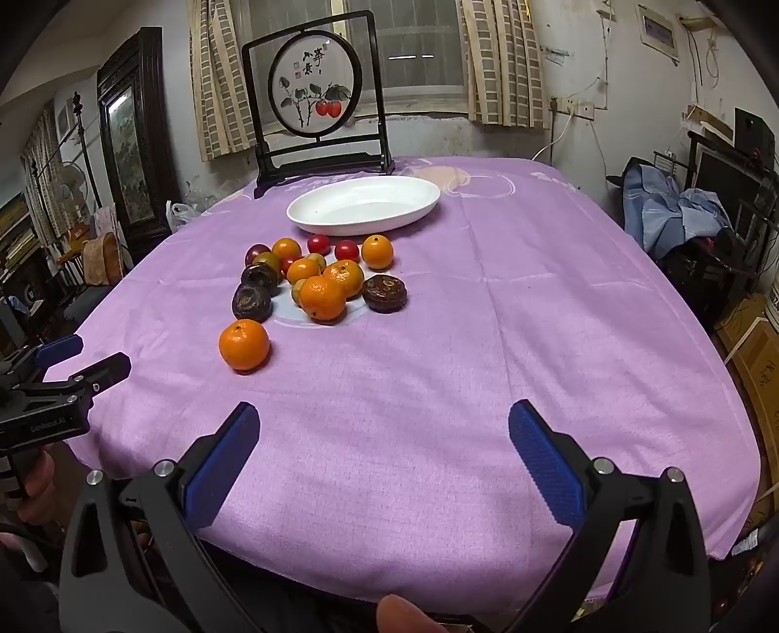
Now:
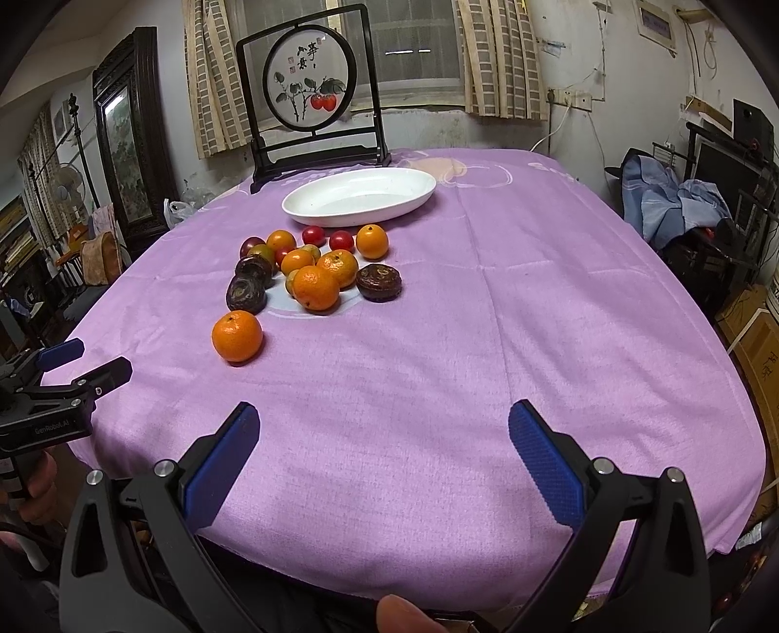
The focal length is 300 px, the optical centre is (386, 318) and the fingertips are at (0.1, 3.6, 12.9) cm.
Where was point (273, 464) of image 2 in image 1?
[282, 472]
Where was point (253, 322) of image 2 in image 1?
[260, 331]
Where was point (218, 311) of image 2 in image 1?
[223, 318]
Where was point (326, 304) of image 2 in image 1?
[333, 314]
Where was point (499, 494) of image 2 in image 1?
[501, 502]
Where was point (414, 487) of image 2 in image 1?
[421, 495]
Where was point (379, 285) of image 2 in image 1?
[385, 297]
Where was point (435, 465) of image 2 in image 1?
[440, 474]
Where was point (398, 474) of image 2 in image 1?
[405, 482]
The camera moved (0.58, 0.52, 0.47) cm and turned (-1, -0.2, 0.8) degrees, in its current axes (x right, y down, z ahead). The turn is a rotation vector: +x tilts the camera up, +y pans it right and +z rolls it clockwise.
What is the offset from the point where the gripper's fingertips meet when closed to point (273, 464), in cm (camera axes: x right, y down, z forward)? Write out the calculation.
In image 1: (282, 472)
Lens distortion: too large to triangulate
Depth ≈ 15.4 cm
Right of the camera ≈ -6.7 cm
Down from the camera ≈ 8.7 cm
Offset = (right, down, depth) - fingertips = (-6.7, 8.7, 15.4) - (0.1, 3.6, 12.9) = (-6.8, 5.1, 2.5) cm
Between the fingers? no
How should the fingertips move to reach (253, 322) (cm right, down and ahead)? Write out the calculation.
In image 1: (260, 331)
Lens distortion: small
With the camera's turn undone = (260, 331) rotated by (1, 0.2, -0.8) degrees = (261, 327)
Disparity in x = 261 - 253 = 8 px, too small to triangulate
Depth ≈ 23.3 cm
Right of the camera ≈ -11.1 cm
Down from the camera ≈ 0.3 cm
Offset = (right, down, depth) - fingertips = (-11.1, 0.3, 23.3) - (0.1, 3.6, 12.9) = (-11.2, -3.3, 10.4) cm
Between the fingers? no
